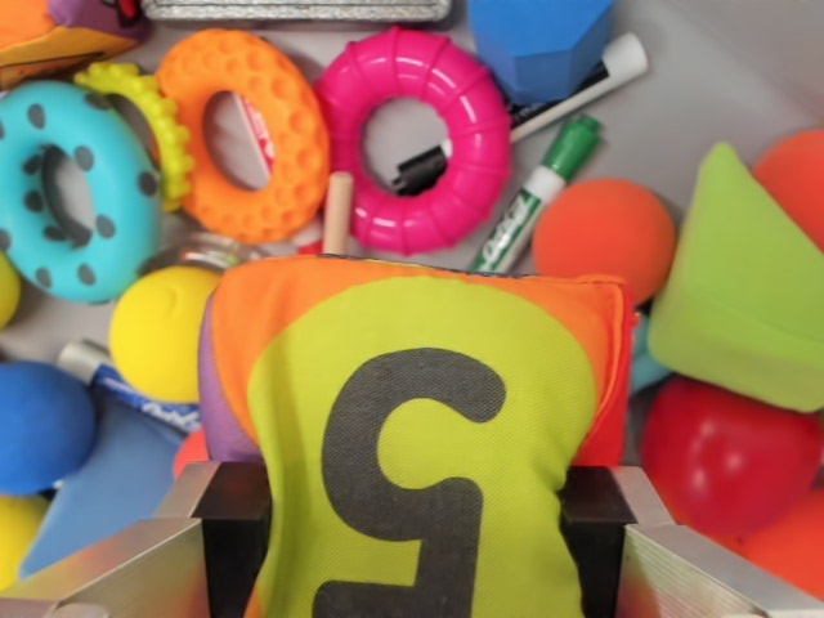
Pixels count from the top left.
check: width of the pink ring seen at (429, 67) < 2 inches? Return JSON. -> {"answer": false}
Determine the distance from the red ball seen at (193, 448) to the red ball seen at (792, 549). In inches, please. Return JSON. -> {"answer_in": 11.5}
